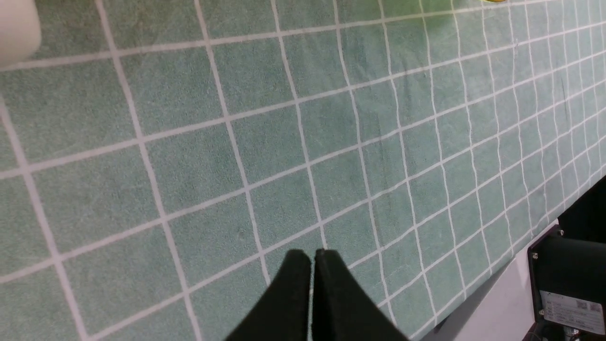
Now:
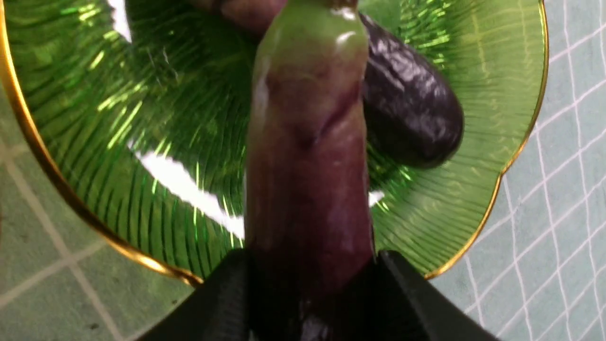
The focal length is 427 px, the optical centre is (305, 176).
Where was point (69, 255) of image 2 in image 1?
out of view
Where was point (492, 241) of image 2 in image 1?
[500, 61]
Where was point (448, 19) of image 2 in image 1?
out of view
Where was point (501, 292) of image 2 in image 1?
[505, 104]
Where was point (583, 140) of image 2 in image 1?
[549, 31]
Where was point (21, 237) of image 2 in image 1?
out of view
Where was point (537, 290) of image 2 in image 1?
[524, 121]
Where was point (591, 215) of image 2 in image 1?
[554, 89]
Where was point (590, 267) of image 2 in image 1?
[554, 130]
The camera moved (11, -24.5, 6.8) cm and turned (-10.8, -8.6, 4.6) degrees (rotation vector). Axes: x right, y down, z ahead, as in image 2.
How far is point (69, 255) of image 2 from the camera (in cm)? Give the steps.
Same point in image 1: out of view, so can't triangulate
Depth ≈ 15.4 cm
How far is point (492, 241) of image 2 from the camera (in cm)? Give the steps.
Same point in image 1: (500, 61)
Lens distortion: small
Without the rotation = (500, 61) rotated by (10.8, 8.6, -4.6) degrees = (589, -68)
Parallax in y = -68 − 241 = -309 px
Pixels from centre = -68 − 176 = -244 px
Depth = (focal length × move down − pixels from centre × move ahead) / parallax = (427 × (-24.5) − (-244) × 6.8) / (-309) = (-10461.5 − (-1659.2)) / (-309) = -8802.3 / (-309) = 28.5 cm
